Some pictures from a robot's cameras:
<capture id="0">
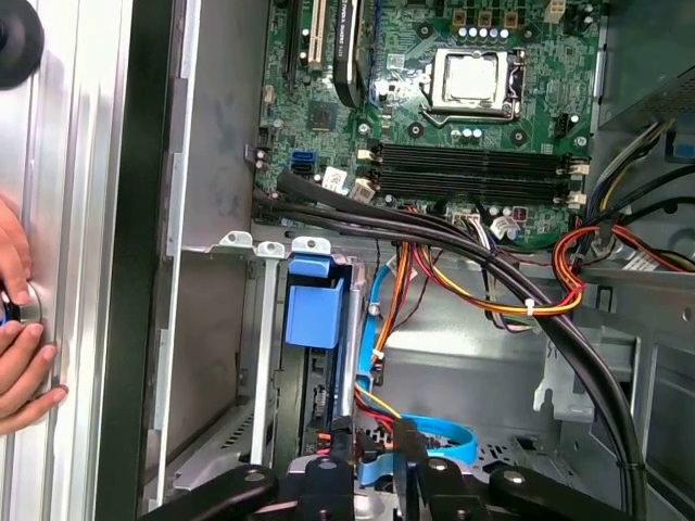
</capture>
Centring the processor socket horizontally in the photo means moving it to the left.
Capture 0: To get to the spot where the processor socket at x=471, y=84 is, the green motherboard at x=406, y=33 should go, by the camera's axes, 4.6 centimetres to the right, 4.3 centimetres down and 1.0 centimetres back.
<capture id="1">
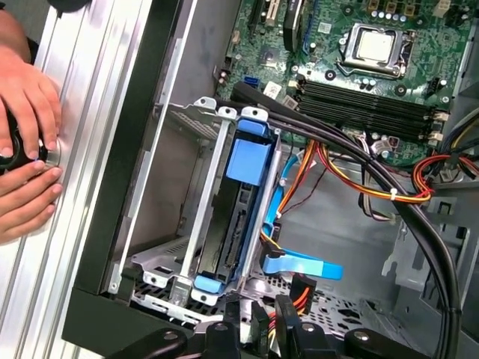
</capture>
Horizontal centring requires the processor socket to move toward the left.
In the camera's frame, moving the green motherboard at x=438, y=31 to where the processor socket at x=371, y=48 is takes 6.8 centimetres to the left, 1.6 centimetres down and 0.5 centimetres forward.
